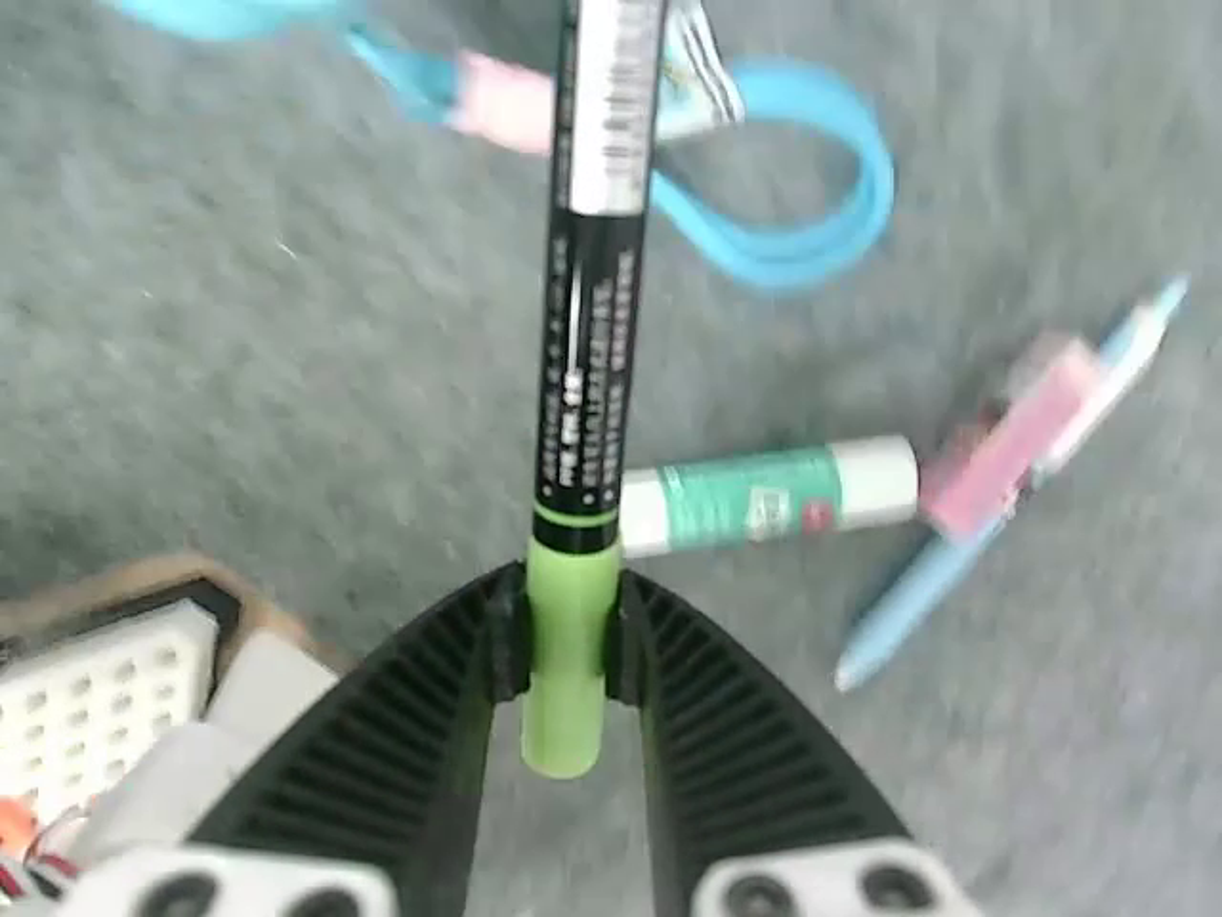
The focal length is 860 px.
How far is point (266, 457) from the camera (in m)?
0.217
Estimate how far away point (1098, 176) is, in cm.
23.2
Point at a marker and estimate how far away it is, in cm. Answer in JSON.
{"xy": [608, 37], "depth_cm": 9.1}
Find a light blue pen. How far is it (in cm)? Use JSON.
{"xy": [944, 562], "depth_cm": 25.2}
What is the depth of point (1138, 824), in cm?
30.0
